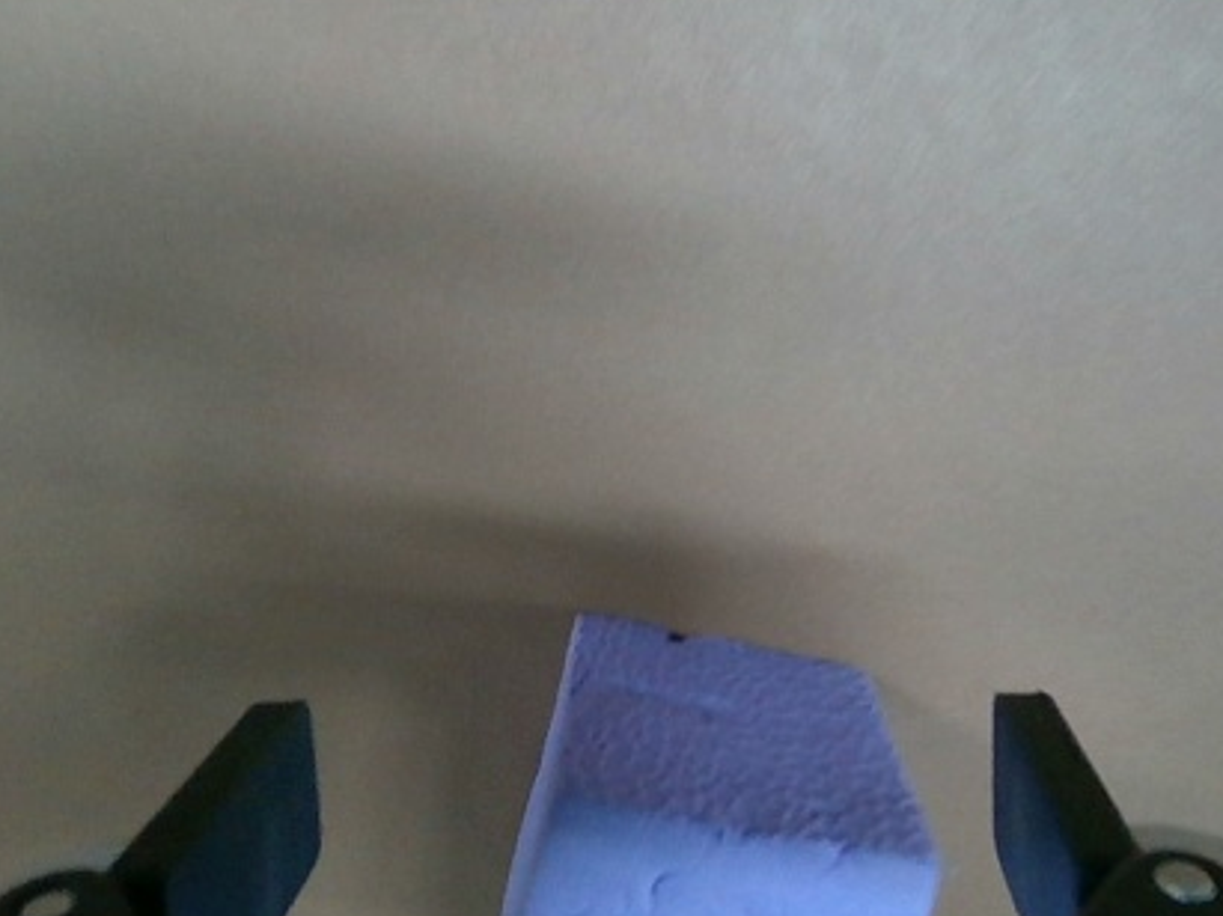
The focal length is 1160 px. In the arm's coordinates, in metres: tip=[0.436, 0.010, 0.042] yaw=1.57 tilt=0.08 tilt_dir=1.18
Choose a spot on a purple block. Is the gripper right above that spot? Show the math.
Purple block: at (721, 831)
Where the gripper would land: (652, 575)
Error right in the picture ≈ 0.009 m
Error up in the picture ≈ -0.019 m
Picture right, in the arm's axes = (cos(yaw), sin(yaw)) = (cos(1.57), sin(1.57)) = (0.001, 1.000)
Picture up, in the arm's axes = (-sin(yaw), cos(yaw)) = (-1.000, 0.001)
Move = error right × picture right + error up × picture up = 0.009 × (0.001, 1.000) + (-0.019) × (-1.000, 0.001) = (0.019, 0.009) m
Goal = tip + move = (0.436, 0.010) + (0.019, 0.009) = (0.455, 0.019) m
Distance to move = √(0.019² + 0.009²) = 0.021 m
Lined up (within 0.02 m)? 0.021 ≥ 0.02, so no
